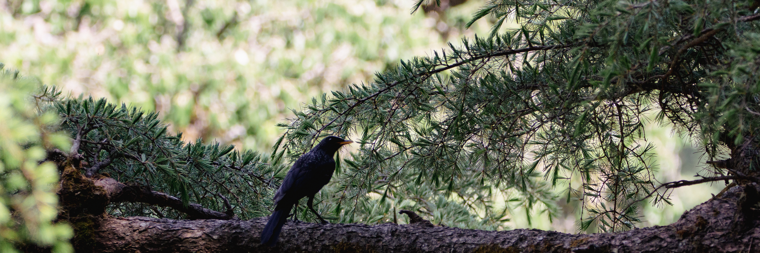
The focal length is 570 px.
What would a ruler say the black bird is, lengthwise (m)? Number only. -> 0.29
